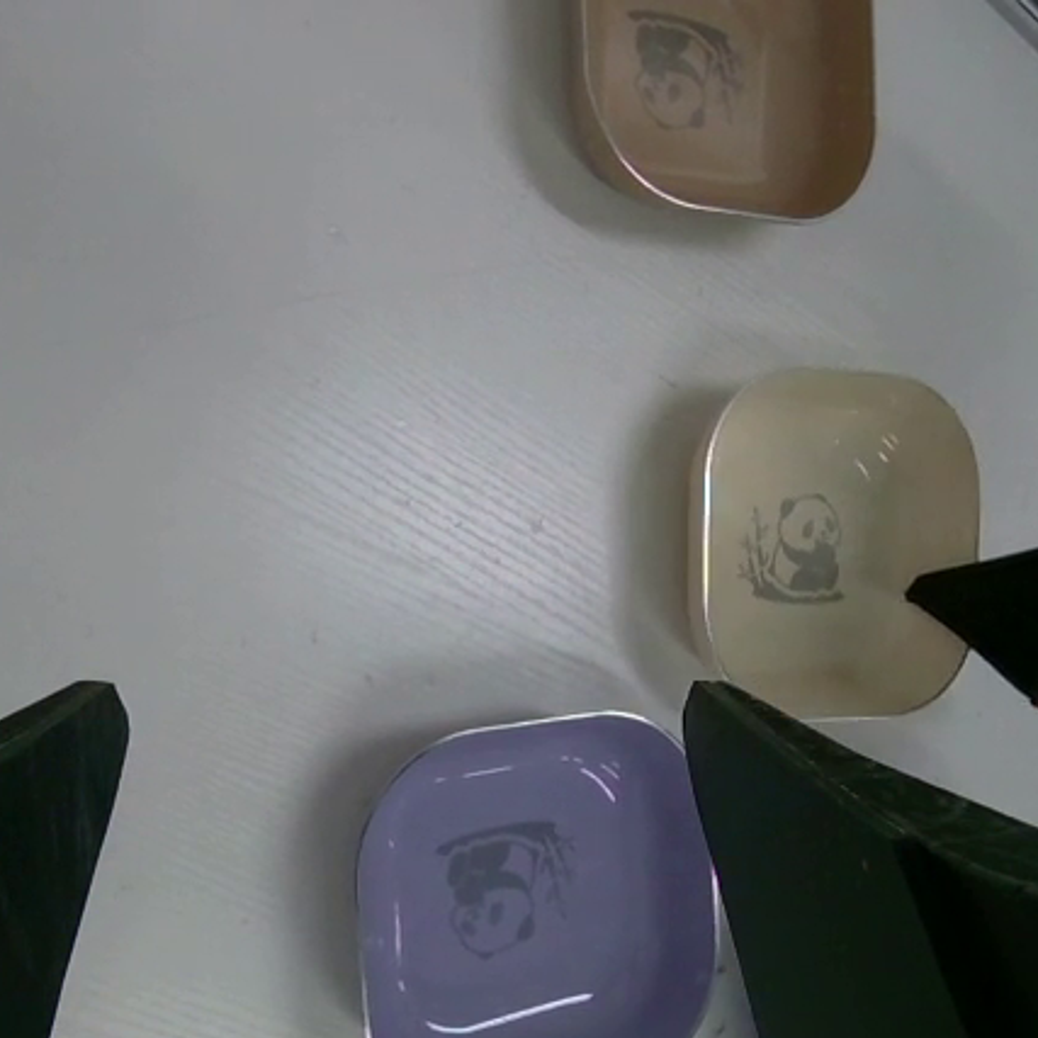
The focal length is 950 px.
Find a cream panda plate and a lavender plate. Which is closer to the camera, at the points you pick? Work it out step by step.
Cream panda plate: pixel (837, 484), depth ≈ 43.2 cm
Lavender plate: pixel (536, 888), depth ≈ 37.2 cm
Compare the depths: 37.2 < 43.2
Closer: lavender plate
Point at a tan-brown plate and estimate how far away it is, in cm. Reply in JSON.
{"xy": [713, 103], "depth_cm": 40.6}
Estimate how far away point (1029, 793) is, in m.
0.48
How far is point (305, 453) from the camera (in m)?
0.34
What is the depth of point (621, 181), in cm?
37.6
